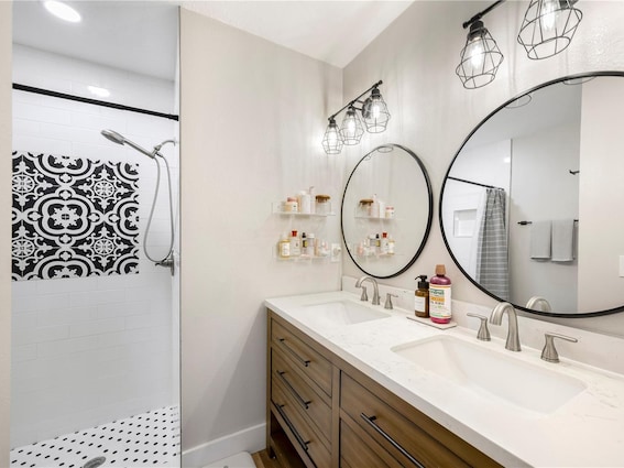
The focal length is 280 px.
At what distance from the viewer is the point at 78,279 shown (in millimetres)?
1978

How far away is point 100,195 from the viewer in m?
2.03

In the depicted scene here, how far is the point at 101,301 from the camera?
2033mm

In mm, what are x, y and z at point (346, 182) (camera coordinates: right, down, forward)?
(258, -379, 2010)

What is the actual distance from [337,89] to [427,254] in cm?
142

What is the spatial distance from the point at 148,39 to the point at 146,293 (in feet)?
5.70

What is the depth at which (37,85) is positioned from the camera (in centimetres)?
192

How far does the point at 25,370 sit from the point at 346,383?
211 cm

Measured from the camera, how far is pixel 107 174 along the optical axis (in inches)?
80.7

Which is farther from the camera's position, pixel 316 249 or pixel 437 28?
pixel 316 249

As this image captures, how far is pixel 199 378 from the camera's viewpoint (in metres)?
1.59

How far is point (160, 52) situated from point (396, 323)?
2.28 metres

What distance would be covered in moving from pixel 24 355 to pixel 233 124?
194 centimetres

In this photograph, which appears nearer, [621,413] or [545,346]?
[621,413]

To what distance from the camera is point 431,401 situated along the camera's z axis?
636 millimetres

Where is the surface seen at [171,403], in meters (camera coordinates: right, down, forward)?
(-1.08, 1.31, 2.20)

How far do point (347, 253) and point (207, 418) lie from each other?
1293 millimetres

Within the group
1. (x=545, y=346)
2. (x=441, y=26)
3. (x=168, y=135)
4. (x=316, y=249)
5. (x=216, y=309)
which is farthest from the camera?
(x=168, y=135)

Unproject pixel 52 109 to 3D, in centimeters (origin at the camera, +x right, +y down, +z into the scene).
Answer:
(-169, -82, 191)

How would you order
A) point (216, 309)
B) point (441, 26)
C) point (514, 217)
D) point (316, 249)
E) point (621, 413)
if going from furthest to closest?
point (316, 249) > point (216, 309) > point (441, 26) > point (514, 217) > point (621, 413)

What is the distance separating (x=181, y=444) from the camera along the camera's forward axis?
60.1 inches

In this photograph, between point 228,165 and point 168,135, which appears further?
point 168,135

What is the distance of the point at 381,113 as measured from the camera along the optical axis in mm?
1603
